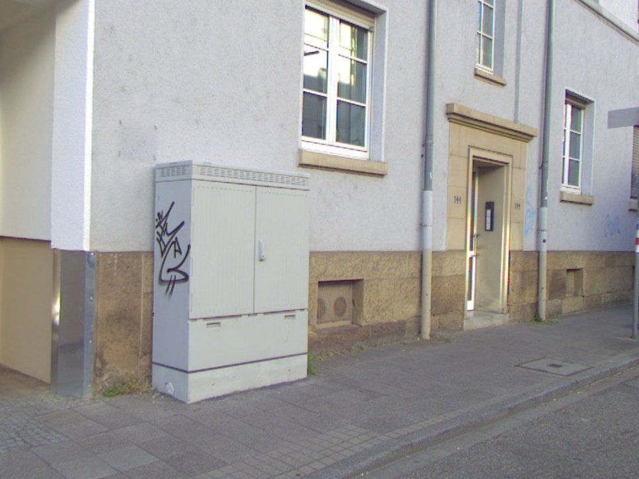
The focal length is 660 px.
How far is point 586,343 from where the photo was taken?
8807 mm

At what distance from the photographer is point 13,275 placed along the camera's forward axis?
19.5 ft

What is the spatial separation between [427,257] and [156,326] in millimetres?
4125

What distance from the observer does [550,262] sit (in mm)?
11234

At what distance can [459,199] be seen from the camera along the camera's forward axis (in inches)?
364

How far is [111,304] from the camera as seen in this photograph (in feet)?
16.7

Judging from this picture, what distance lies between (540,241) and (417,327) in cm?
383

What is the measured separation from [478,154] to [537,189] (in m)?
1.98

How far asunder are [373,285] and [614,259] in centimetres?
810

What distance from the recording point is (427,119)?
8.55 metres

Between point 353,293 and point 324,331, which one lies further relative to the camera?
point 353,293

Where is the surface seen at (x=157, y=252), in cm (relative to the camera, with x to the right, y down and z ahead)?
(-135, 10, 536)

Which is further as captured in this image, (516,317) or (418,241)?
(516,317)

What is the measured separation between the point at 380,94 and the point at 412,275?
2155 millimetres

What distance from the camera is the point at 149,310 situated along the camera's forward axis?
535cm

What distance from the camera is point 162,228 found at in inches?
210

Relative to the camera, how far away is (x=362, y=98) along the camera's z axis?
7.83 m

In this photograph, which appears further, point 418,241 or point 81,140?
point 418,241

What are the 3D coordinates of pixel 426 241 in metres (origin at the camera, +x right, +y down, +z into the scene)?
(1.34, 0.02, 8.50)

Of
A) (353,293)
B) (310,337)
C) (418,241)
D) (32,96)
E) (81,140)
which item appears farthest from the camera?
(418,241)

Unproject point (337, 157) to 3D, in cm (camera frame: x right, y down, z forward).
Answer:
(18, -85, 711)

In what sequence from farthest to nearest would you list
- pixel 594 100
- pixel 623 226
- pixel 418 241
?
pixel 623 226
pixel 594 100
pixel 418 241

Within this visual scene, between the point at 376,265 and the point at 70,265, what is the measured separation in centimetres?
382
